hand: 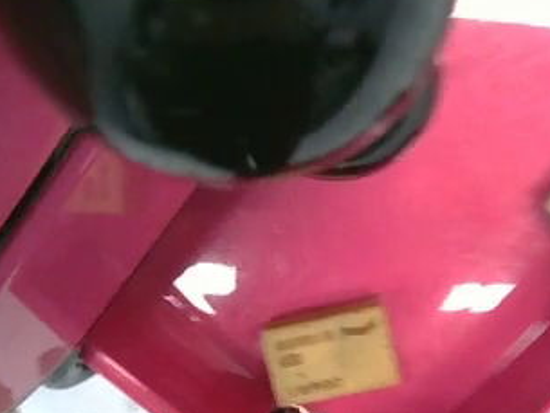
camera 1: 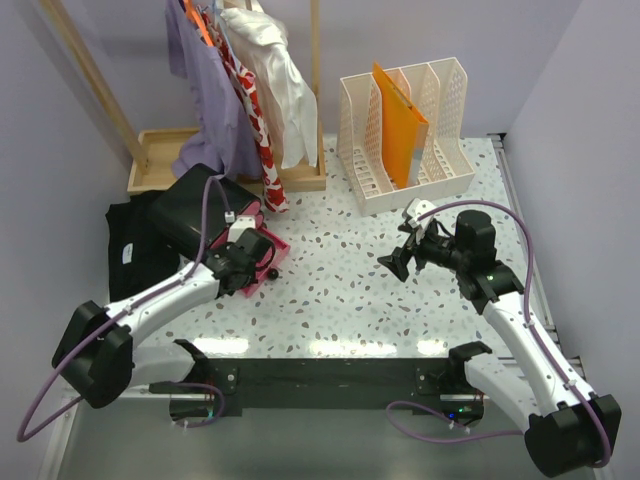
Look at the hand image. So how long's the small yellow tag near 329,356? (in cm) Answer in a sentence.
It measures roughly 3.3 centimetres.
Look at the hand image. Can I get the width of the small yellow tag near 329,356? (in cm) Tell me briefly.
Something like 2.3 centimetres.
